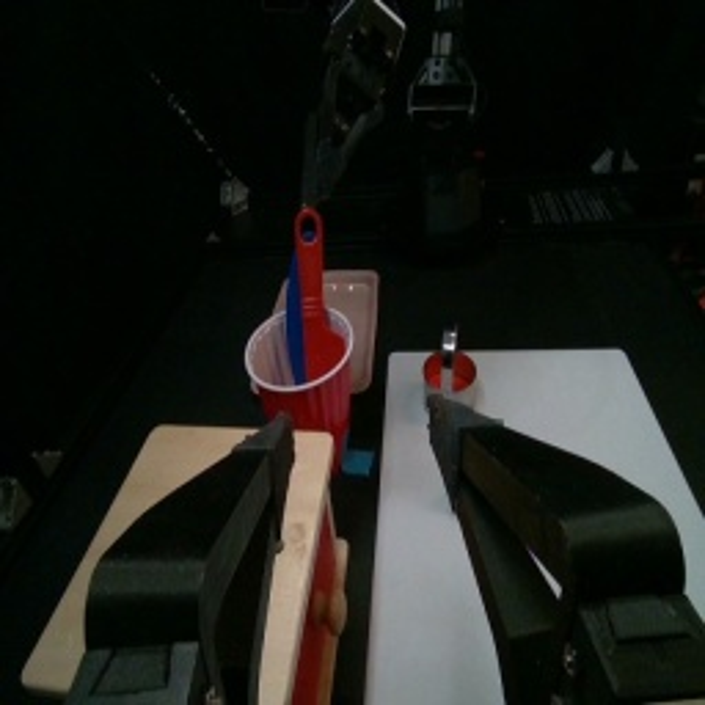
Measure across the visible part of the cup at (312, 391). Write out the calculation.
Actual size ~ 7.9 cm
Endpoints: (260, 391), (351, 391)
Apparent size = 351 - 260 = 91 px
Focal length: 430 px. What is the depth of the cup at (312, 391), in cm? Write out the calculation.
Depth = focal length * actual size / apparent size = 430 * 7.9 / 91 = 37.3 cm
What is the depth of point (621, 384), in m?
0.448
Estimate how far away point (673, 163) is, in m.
0.724
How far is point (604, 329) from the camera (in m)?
0.505
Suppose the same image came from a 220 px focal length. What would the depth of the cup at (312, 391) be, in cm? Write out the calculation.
Depth = focal length * actual size / apparent size = 220 * 7.9 / 91 = 19.1 cm
